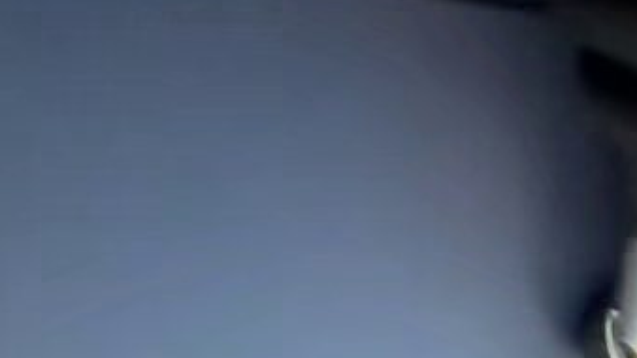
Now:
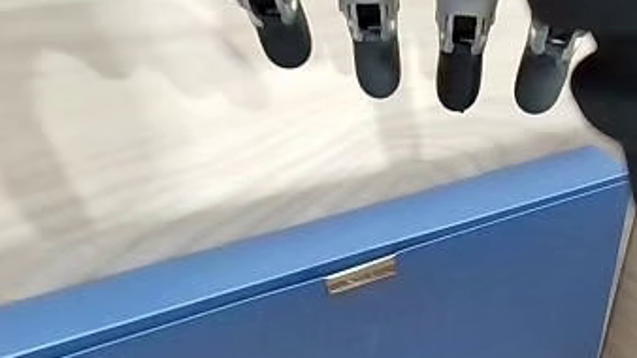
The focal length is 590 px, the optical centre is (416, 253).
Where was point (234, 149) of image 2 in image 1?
out of view
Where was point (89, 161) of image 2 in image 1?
out of view
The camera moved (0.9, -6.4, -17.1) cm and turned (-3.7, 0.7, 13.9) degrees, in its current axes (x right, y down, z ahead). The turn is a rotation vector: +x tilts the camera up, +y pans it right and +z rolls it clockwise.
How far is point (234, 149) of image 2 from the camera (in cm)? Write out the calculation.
Same point in image 1: out of view, so can't triangulate
Depth by eye: about 26.4 cm
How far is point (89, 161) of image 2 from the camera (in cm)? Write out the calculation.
Same point in image 1: out of view, so can't triangulate
Depth by eye: about 24.3 cm
